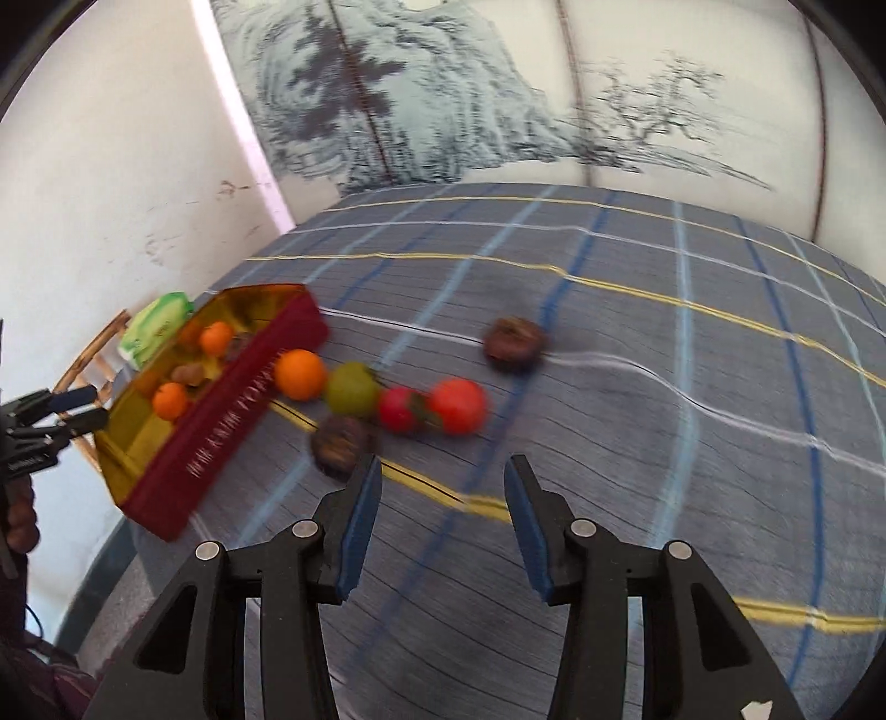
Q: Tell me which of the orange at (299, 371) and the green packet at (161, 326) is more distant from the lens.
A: the green packet
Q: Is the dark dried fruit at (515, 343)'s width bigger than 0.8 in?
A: yes
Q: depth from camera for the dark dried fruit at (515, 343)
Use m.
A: The camera is 0.201 m from the dark dried fruit at (515, 343).
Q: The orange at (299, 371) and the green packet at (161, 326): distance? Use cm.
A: 35.8 cm
